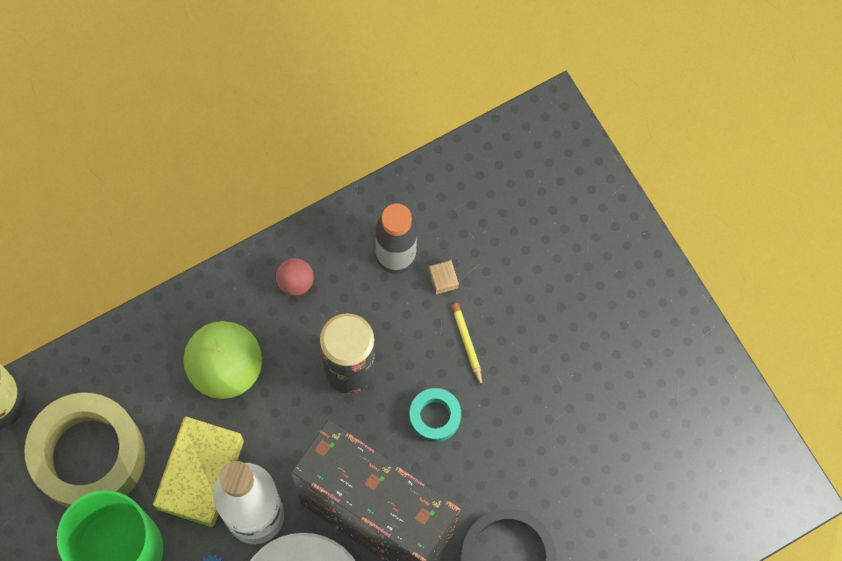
1. how far away is the can located at [347, 352] from the camera in this shot
In feet, please.
5.3
2. If you measured from the camera, would the surface at [453, 41] or the bottle located at [396, 239] be closer?
bottle located at [396, 239]
3. What distance is there between the can located at [347, 352] and the bottle located at [396, 239]? In feet, please.
0.5
4. Compare the surface at [388, 234] with the surface at [203, 255]: which one is closer to the camera?
surface at [388, 234]
5. Quick one: depth of the ball located at [295, 277]? In feet, please.
5.6
6. Does the surface at [67, 102] appear closer to the camera than the sponge located at [196, 471] in this picture?
no
7. Could you estimate how far the surface at [44, 26] is from the camera? In feet, please.
8.4
8. What's the depth to the surface at [331, 351]? In feet, please.
5.3
